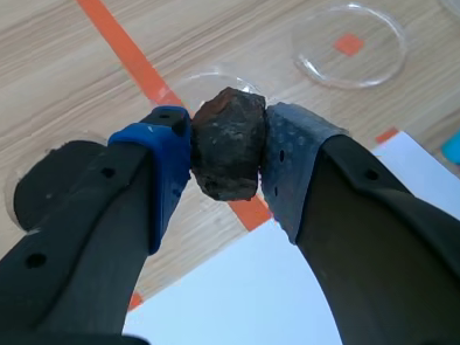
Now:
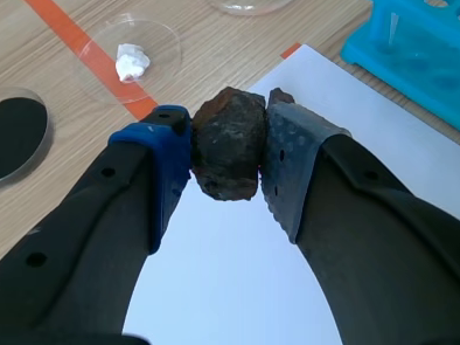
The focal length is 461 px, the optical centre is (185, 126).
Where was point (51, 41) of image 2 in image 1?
[126, 83]
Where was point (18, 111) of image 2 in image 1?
[85, 156]
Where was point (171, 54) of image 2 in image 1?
hidden
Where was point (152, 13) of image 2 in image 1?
[236, 68]
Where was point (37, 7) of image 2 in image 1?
[113, 42]
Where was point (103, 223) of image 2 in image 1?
on the gripper
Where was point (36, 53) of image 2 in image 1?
[110, 93]
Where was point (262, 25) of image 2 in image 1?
[355, 101]
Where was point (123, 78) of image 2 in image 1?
hidden
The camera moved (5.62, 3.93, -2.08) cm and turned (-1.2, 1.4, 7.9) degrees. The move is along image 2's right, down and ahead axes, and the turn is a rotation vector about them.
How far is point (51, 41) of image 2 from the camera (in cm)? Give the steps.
In image 1: (126, 83)
Lens distortion: small
Corrected for the turn = (126, 83) rotated by (1.2, -1.4, -7.9) degrees = (108, 82)
Shift in x = 108 − 51 = 57 px
Pixels from centre = 108 − 185 = -77 px
Depth = (focal length × move right − pixels from centre × move ahead) ÷ shift = (461 × 5.62 − (-77) × (-2.08)) ÷ 57 = (2590.82 − 160.16) ÷ 57 = 2430.66 ÷ 57 = 42.6 cm
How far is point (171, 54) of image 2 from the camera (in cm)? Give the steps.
In image 1: hidden, so can't triangulate
Depth ≈ 38.1 cm
